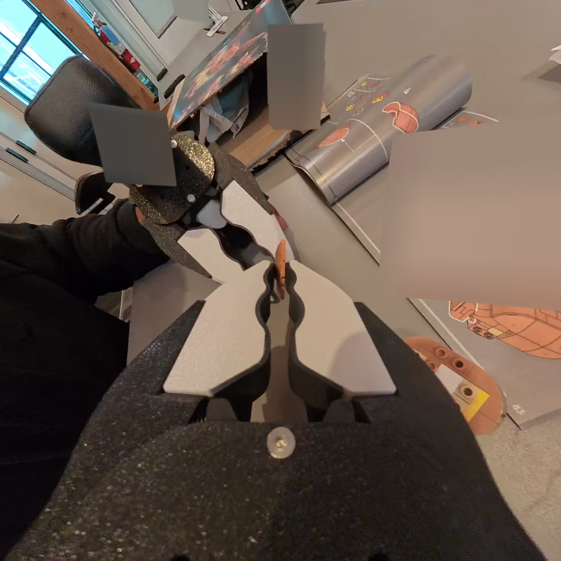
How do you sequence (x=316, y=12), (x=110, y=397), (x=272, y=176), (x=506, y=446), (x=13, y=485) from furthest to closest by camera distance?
(x=316, y=12) > (x=272, y=176) > (x=13, y=485) > (x=506, y=446) > (x=110, y=397)

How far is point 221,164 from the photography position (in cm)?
18.7

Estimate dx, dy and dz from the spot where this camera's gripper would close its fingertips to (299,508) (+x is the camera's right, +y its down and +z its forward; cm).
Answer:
(0.4, 5.0, -10.3)

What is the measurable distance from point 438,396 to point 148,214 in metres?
0.210

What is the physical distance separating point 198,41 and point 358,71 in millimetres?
2318

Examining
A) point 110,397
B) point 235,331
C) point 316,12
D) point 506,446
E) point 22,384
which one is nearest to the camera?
point 110,397

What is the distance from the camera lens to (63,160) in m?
2.911

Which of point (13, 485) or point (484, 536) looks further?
point (13, 485)

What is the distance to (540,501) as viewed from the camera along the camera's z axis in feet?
0.314

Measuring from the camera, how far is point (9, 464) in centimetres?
17.8

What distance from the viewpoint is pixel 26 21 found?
3.311m

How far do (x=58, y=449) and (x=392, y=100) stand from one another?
1.328ft

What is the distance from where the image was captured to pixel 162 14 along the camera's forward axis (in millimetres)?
4670

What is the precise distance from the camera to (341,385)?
0.065m

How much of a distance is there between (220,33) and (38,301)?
6.513 feet

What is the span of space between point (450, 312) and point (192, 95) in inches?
18.90

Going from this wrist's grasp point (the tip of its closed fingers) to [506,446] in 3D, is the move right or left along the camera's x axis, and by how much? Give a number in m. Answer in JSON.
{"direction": "right", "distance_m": 0.102}

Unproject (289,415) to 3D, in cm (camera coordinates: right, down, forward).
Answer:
(0.7, 9.4, 16.4)

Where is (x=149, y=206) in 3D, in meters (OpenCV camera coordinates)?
(-0.104, -0.059, 0.187)

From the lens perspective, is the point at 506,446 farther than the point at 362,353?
Yes

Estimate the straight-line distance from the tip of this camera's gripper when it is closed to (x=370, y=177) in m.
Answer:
0.130

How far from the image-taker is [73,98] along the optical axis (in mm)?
104

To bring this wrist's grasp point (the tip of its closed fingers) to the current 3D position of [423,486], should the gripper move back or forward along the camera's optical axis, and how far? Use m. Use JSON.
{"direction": "back", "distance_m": 0.100}

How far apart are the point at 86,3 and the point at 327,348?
7398 millimetres

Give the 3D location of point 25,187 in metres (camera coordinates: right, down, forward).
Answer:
(-2.422, -0.886, 2.233)

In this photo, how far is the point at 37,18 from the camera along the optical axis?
132.18 inches

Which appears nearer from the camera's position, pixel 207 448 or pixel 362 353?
pixel 207 448
